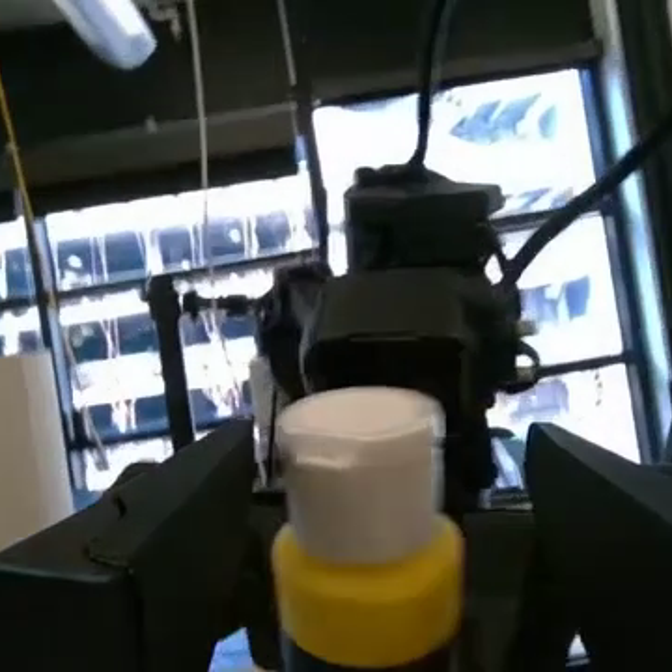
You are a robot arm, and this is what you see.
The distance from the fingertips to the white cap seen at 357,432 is 0.016 meters.
